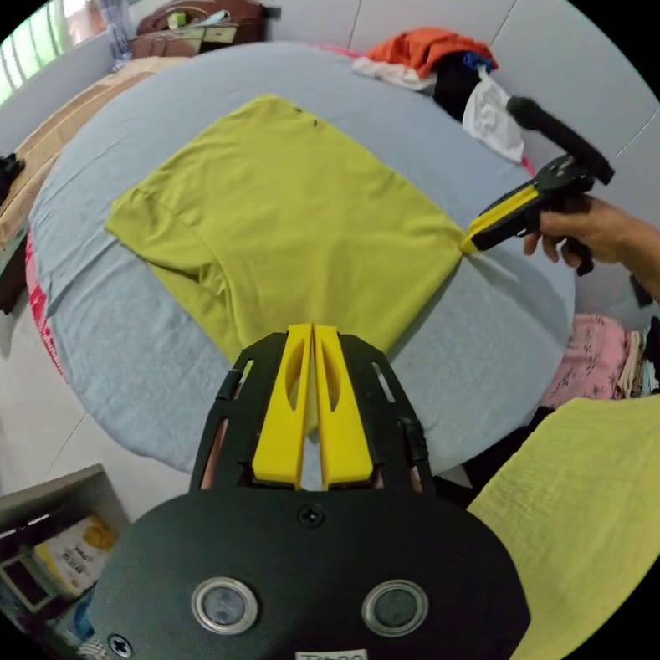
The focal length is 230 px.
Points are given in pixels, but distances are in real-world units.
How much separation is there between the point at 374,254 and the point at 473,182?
1.330ft

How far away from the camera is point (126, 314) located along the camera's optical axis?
0.263 meters

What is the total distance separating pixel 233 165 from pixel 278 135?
116 millimetres

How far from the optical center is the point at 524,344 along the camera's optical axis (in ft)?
1.230

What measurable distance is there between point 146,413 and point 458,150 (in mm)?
891

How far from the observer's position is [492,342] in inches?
14.08

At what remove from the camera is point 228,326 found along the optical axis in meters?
0.276

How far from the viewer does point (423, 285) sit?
1.103 ft

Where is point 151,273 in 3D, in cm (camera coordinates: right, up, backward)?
(-26.1, 8.4, -28.3)

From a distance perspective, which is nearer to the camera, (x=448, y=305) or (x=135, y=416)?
(x=135, y=416)

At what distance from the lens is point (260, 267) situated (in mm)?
297

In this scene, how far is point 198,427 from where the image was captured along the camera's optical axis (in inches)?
9.95

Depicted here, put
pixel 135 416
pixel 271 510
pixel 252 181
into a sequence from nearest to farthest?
pixel 271 510 < pixel 135 416 < pixel 252 181

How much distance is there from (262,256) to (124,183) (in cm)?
37.0

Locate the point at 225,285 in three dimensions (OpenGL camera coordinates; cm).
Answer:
(-13.4, 5.8, -28.4)

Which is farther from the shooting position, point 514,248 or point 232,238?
point 514,248

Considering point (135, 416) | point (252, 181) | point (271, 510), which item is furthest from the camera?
point (252, 181)

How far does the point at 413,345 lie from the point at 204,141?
527 millimetres

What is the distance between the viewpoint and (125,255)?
0.279 m

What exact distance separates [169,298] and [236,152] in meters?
0.288

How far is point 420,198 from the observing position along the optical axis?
37.7cm

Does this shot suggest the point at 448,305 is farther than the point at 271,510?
Yes

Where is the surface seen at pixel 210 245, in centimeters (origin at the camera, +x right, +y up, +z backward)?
(-16.6, 11.9, -29.3)
